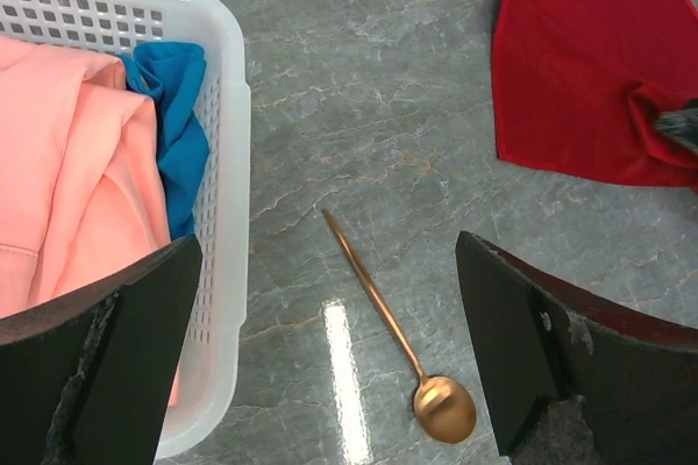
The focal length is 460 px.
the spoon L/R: Right.
